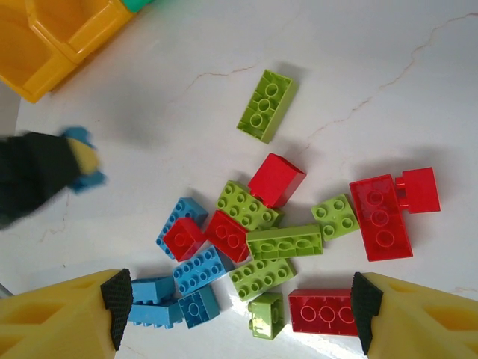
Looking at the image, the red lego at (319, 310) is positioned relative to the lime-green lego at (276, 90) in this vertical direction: down.
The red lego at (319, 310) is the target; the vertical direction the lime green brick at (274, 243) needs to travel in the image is down.
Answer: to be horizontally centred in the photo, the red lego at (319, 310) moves left.
